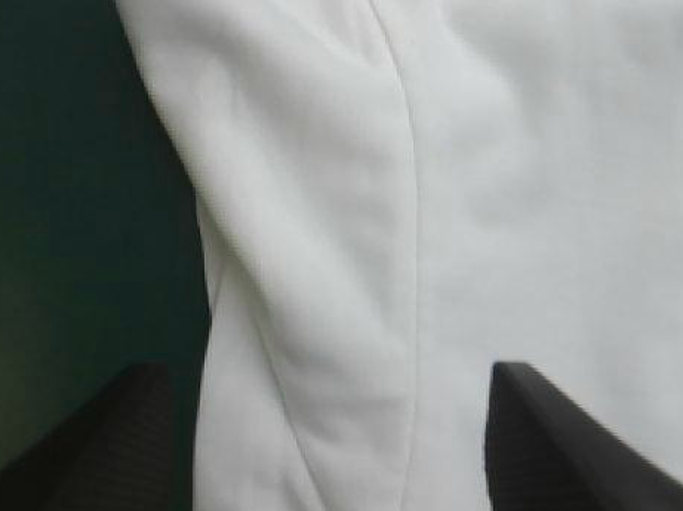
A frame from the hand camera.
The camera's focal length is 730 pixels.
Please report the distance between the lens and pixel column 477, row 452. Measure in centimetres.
20.5
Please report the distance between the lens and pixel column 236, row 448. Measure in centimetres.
19.1
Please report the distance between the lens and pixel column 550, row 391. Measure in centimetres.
10.6
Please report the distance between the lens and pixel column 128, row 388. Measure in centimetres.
10.4
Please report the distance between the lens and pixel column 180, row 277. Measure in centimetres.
20.5
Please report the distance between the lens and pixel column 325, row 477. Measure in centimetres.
18.9
